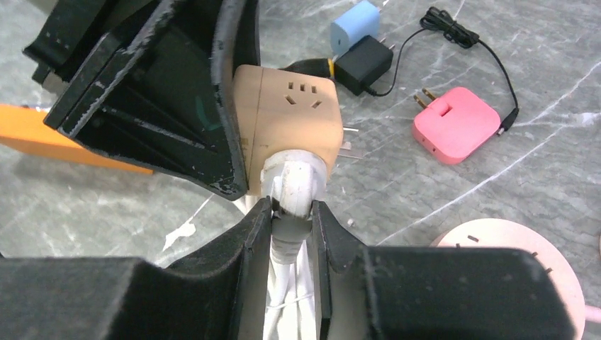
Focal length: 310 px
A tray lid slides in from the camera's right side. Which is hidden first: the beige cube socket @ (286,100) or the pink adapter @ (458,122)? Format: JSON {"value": "the pink adapter"}
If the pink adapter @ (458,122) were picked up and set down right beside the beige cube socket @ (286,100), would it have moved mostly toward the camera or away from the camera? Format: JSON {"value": "toward the camera"}
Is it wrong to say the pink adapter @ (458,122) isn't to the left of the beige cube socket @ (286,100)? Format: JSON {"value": "no"}
